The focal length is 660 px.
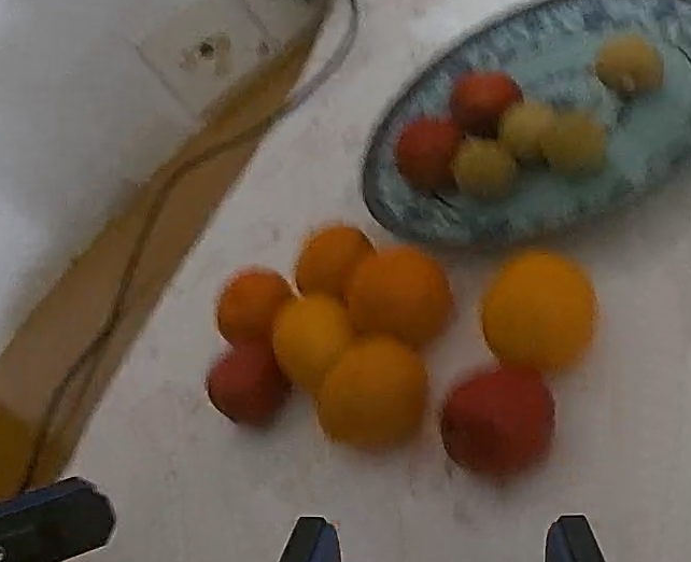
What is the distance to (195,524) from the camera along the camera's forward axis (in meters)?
0.252

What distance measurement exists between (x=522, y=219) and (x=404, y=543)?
0.121 metres

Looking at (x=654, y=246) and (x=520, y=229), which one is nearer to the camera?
(x=654, y=246)

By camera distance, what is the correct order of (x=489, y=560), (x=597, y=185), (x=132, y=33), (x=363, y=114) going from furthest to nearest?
(x=132, y=33)
(x=363, y=114)
(x=597, y=185)
(x=489, y=560)

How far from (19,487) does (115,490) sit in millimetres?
118

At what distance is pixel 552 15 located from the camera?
1.015 ft

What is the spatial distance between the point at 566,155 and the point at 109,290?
355 millimetres

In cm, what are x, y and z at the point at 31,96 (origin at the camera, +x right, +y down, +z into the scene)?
(-26.3, -15.8, 49.5)

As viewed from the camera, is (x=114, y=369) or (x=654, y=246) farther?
(x=114, y=369)

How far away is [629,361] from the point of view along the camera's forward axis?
0.589 feet

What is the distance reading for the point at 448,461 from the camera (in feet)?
0.648

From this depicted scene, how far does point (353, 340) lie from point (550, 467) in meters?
0.084

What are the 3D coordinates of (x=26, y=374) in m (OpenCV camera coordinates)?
(-0.260, 0.067, 0.490)

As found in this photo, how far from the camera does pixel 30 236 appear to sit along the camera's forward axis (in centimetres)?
54.4

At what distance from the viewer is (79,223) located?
0.556 m

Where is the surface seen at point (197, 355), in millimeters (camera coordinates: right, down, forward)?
(-75, 36, 329)

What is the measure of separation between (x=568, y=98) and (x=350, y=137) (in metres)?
0.139

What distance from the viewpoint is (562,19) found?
305 mm

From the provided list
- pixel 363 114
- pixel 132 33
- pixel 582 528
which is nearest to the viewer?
pixel 582 528

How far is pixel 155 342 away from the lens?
36.6 cm

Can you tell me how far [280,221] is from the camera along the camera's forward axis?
359mm

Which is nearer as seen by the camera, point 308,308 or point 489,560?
point 489,560

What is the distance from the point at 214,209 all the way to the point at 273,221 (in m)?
0.080
